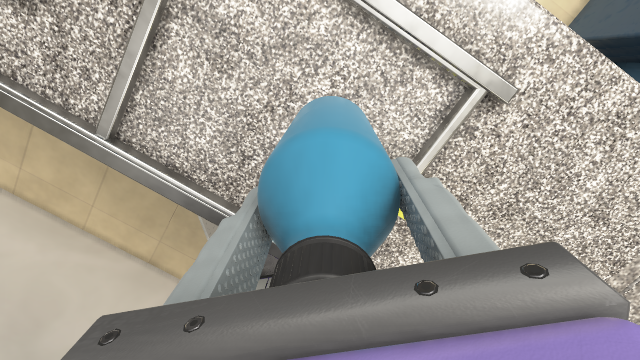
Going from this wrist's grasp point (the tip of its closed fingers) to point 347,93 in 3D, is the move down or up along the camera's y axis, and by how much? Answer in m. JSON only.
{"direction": "up", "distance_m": 0.171}

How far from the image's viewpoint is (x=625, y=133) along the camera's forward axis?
613mm

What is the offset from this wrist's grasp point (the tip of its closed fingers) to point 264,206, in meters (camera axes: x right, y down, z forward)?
(-0.031, 0.005, -0.046)

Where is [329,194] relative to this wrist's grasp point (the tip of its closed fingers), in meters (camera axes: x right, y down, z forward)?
(-0.004, -0.001, -0.070)

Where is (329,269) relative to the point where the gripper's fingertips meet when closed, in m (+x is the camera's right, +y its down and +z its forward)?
(-0.005, 0.015, -0.106)

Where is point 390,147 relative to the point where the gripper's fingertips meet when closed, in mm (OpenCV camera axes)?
(134, -71, 458)

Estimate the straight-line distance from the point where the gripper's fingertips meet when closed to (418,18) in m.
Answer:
0.47

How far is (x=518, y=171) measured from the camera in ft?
2.13

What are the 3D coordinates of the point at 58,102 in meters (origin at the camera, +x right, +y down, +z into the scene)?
(-0.523, -0.155, 0.644)

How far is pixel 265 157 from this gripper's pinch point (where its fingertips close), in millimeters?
496

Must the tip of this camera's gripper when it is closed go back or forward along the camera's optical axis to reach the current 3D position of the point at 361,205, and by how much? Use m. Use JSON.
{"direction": "back", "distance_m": 0.068}

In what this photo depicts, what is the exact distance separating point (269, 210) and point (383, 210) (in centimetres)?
4.6

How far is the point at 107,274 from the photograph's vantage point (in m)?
1.69

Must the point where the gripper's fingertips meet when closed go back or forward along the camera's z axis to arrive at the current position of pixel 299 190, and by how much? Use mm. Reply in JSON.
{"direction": "back", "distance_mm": 65}

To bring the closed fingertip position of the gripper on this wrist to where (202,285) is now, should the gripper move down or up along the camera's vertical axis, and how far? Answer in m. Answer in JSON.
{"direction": "down", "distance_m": 0.027}

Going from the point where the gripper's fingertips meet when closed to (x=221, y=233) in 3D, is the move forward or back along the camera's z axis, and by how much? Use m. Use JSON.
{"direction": "back", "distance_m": 0.049}

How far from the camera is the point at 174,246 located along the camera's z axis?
183.4 centimetres

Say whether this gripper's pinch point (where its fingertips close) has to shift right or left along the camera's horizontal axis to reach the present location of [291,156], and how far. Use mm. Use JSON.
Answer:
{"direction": "left", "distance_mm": 19}

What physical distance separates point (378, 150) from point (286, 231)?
0.06 metres

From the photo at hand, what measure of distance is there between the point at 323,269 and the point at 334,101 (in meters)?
0.18
